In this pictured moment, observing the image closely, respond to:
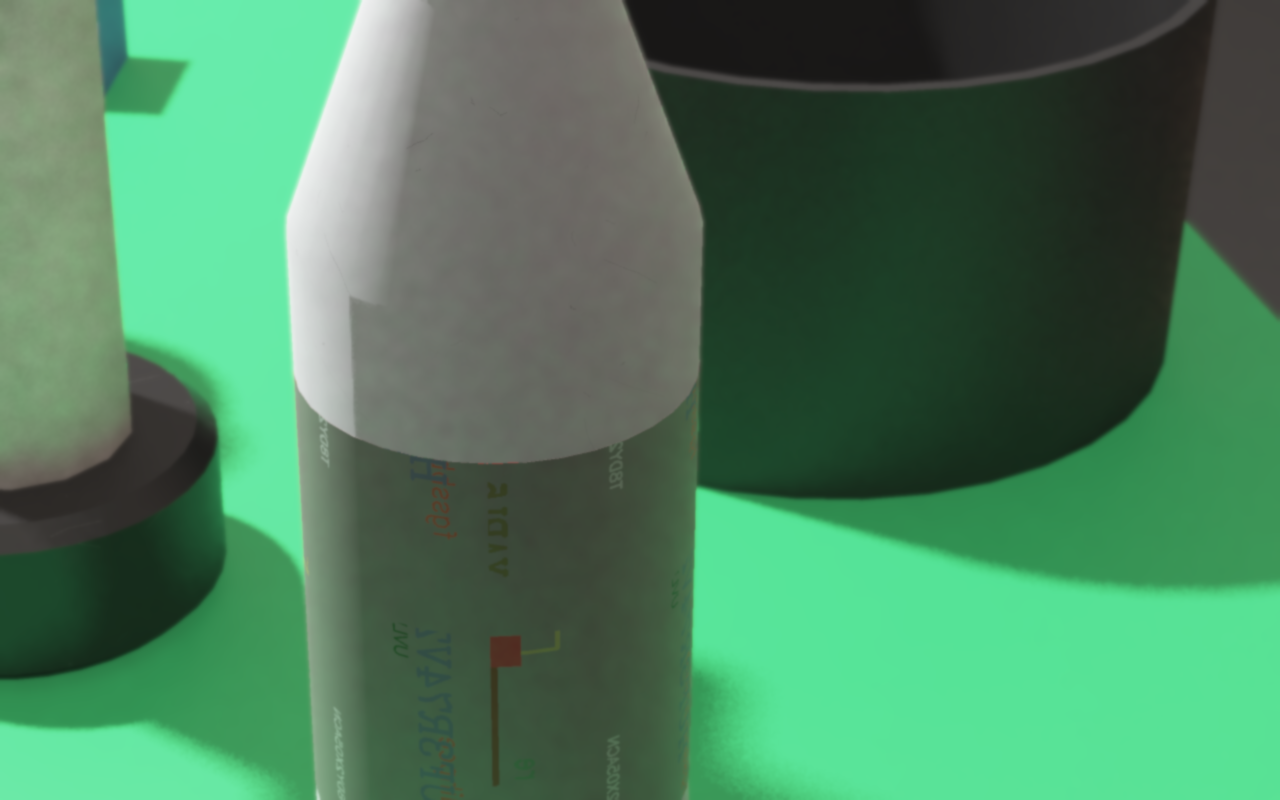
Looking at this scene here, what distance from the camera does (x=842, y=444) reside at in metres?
0.61

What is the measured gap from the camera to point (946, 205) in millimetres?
586

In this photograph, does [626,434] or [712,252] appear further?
[712,252]

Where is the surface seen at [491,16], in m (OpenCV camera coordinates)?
(-0.020, -0.051, 0.392)

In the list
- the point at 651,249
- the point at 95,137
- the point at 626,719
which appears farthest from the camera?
the point at 95,137

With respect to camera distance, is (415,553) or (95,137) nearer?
(415,553)

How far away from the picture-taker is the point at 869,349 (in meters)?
0.60

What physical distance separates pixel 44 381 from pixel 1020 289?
198 millimetres

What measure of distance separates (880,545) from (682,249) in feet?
0.67

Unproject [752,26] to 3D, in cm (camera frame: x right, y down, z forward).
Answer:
(2.8, -9.4, 74.0)

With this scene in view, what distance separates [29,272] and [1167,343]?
276mm

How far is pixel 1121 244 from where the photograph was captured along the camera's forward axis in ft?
2.02

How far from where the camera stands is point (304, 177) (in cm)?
41.8

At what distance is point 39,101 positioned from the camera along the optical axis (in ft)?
1.71

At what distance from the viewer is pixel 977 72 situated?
73.4 centimetres

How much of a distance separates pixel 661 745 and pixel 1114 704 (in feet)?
0.45

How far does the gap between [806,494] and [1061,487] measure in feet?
0.18

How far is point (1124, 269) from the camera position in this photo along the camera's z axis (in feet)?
2.04

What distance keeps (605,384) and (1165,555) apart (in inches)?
8.91

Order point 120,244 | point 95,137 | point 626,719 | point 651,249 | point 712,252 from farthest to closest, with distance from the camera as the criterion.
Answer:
point 120,244
point 712,252
point 95,137
point 626,719
point 651,249

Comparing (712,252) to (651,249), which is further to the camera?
(712,252)

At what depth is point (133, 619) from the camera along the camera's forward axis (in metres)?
0.56

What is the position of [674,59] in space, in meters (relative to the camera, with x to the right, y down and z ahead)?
(0.009, -0.085, 0.739)
